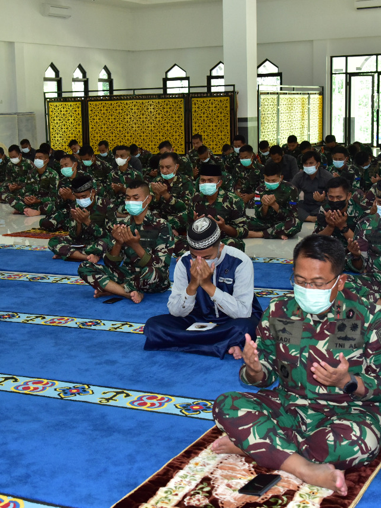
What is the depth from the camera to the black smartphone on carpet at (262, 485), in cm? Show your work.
Edge pixels: (238, 491), (281, 476)
Real size parallel to the image plane: about 15.6 cm
Size in pixels = sqrt((281 - 238)^2 + (491 - 476)^2) = 46 px
Focal length: about 770 px
Distance = focal length * real size / size in pixels = 770 * 15.6 / 46 = 261.1 cm
